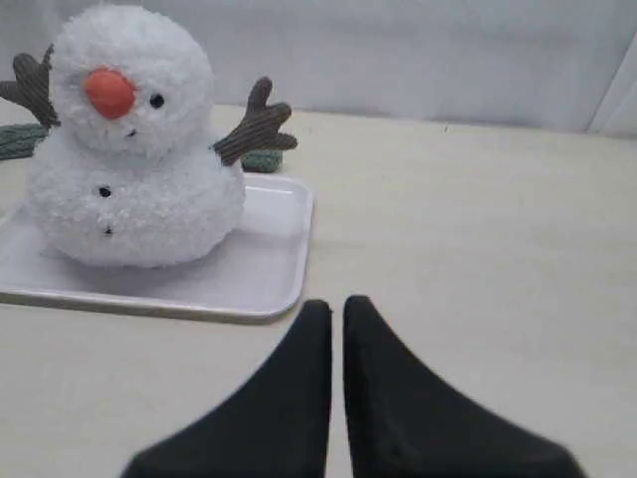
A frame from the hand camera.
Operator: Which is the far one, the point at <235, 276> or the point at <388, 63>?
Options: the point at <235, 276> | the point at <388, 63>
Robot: the point at <388, 63>
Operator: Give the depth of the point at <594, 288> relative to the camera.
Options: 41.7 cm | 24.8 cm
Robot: 41.7 cm
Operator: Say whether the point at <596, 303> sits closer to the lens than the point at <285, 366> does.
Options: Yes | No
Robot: No
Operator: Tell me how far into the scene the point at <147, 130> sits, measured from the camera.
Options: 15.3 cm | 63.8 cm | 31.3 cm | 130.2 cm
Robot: 31.3 cm
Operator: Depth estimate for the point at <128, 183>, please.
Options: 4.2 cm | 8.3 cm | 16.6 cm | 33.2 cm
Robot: 33.2 cm
